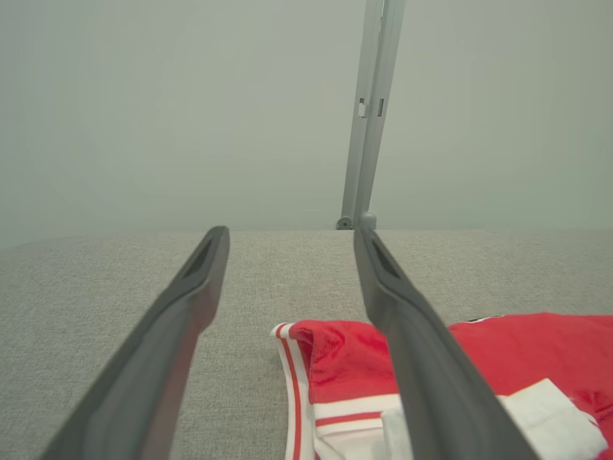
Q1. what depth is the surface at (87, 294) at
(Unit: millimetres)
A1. around 274 mm

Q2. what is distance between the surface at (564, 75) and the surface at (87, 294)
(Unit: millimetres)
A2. around 915 mm

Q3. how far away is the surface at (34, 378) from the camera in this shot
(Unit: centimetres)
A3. around 19.8 cm

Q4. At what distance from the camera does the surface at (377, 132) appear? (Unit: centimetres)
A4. around 66.3 cm

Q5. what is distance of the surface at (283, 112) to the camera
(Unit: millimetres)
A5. around 603 mm

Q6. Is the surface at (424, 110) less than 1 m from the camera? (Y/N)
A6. Y

